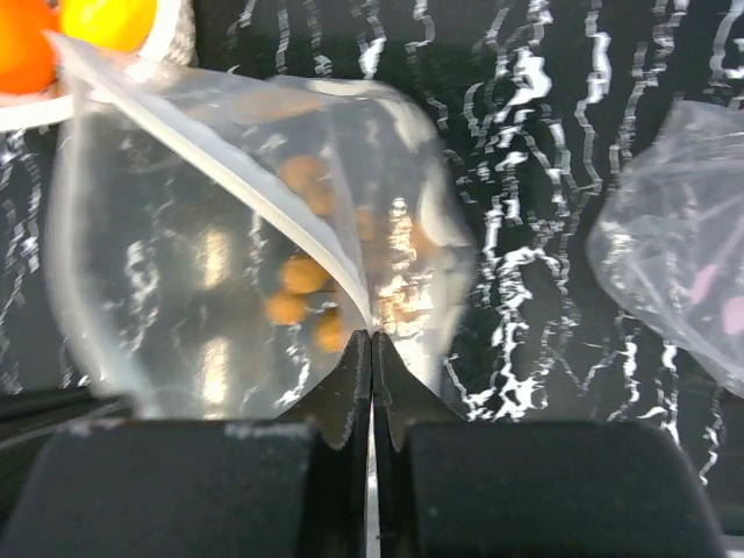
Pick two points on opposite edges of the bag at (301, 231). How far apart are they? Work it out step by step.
Physical size ≈ 34.4 cm
Endpoints: (48, 225), (469, 236)
Size in the image = √((469 - 48)² + (236 - 225)²) = 421 px
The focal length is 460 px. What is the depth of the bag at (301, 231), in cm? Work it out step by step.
Depth = focal length · physical size / size in the image = 460 · 34.4 / 421 = 37.6 cm
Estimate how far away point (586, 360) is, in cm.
38.2
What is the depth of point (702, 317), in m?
0.278
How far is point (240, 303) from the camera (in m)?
0.385
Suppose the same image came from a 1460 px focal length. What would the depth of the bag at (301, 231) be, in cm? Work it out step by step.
Depth = focal length · physical size / size in the image = 1460 · 34.4 / 421 = 119.3 cm
